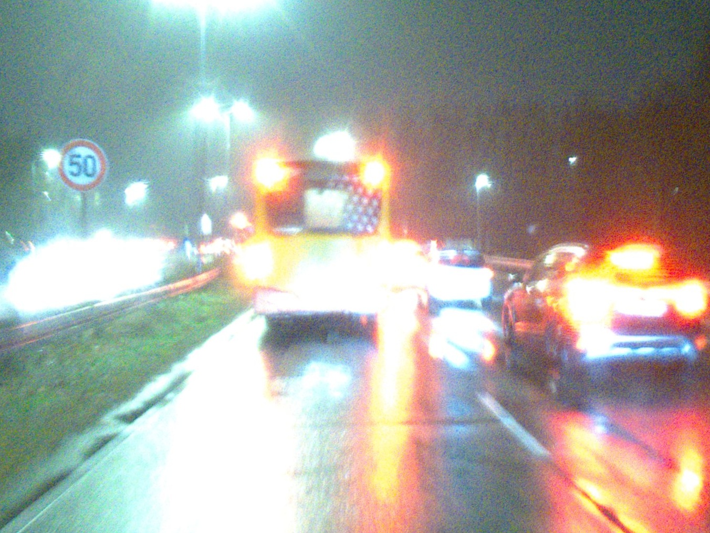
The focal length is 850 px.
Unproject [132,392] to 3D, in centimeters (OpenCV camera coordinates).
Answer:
(-243, 132, 933)

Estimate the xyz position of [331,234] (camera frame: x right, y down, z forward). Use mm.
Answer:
(-414, -544, 14973)

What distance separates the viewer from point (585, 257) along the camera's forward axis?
9865mm

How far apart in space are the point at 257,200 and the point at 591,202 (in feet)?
97.7

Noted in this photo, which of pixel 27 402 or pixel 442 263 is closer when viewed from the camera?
pixel 27 402

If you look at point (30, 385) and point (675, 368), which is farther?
point (675, 368)

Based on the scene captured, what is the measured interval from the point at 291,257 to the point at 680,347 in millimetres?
7359

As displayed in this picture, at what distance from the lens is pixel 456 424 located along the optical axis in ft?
25.4

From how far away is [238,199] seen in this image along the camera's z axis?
66944 millimetres

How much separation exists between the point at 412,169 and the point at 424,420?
62049 mm

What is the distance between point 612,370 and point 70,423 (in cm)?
575

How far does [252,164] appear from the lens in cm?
1506

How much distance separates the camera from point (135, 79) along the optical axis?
12602 millimetres

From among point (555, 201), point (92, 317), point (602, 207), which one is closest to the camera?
point (92, 317)

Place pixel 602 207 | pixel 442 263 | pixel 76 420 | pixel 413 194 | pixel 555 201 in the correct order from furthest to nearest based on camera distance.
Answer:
1. pixel 413 194
2. pixel 555 201
3. pixel 602 207
4. pixel 442 263
5. pixel 76 420

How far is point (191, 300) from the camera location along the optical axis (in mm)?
20103

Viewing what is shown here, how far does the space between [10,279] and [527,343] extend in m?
15.6

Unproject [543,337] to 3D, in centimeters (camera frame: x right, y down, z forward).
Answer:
(217, 78, 973)

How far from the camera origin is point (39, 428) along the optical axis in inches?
294

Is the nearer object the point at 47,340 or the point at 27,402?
the point at 27,402

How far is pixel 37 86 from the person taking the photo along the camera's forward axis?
1229 cm

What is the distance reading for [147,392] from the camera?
9.49m

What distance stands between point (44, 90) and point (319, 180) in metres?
4.77
